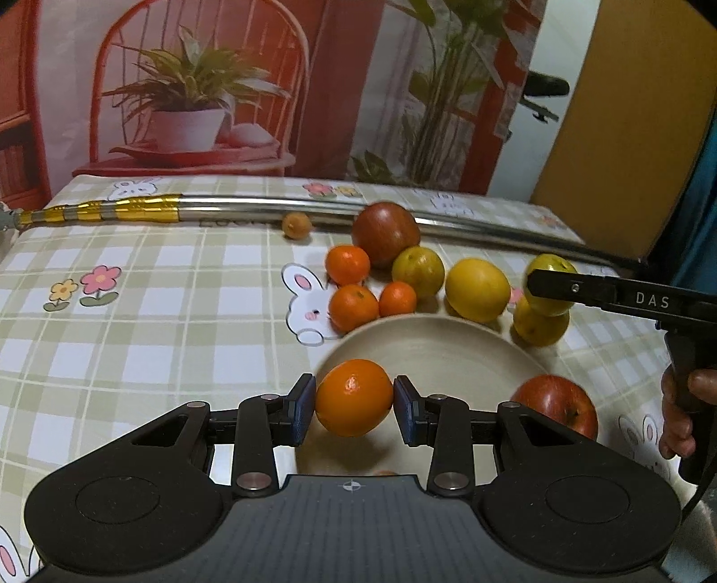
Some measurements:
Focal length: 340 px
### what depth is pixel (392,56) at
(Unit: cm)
Roughly 50.7 centimetres

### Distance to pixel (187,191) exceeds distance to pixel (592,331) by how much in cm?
Roughly 5.0 centimetres

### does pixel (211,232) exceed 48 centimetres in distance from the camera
No

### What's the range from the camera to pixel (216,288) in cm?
Roughly 25.7 centimetres

